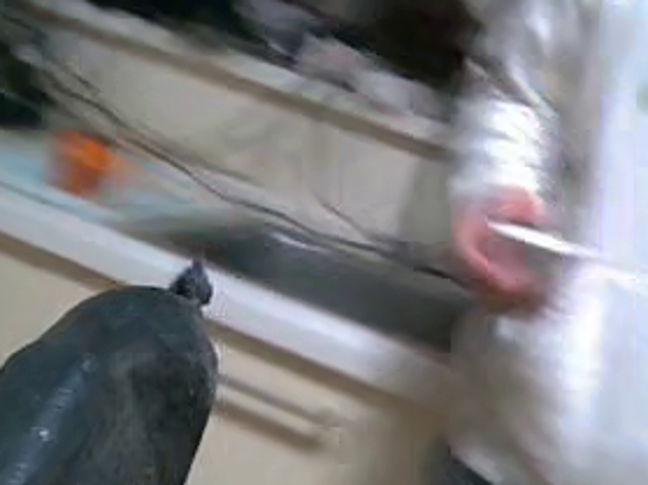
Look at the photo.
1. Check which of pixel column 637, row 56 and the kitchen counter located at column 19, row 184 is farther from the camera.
The kitchen counter located at column 19, row 184, I'd say.
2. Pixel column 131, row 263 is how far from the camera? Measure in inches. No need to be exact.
Depth: 43 in.
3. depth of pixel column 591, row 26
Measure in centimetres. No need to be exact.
77 cm, roughly.
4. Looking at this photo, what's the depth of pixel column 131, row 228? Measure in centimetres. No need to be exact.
Around 122 cm.
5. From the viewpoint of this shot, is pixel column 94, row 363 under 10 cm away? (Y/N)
Y
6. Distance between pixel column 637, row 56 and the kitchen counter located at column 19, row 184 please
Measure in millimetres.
That's roughly 829 mm.
